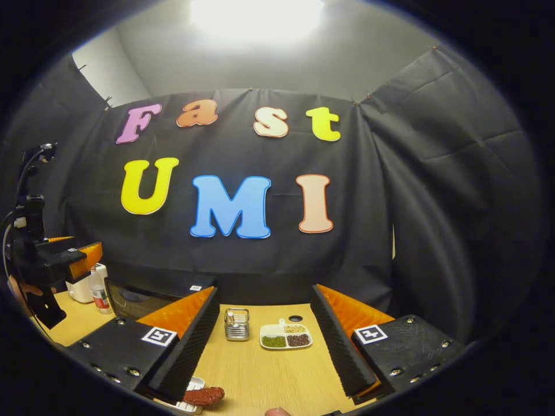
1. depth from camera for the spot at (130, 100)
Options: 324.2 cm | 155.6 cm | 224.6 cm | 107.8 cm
155.6 cm
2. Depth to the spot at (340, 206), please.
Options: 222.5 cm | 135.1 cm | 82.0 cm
82.0 cm
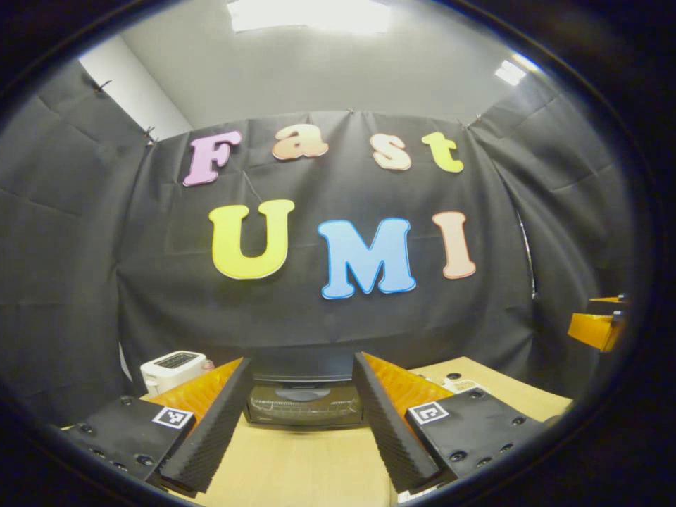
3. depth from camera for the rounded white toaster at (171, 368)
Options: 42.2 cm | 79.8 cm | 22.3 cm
42.2 cm
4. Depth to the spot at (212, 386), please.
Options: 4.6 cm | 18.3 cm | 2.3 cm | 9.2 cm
9.2 cm
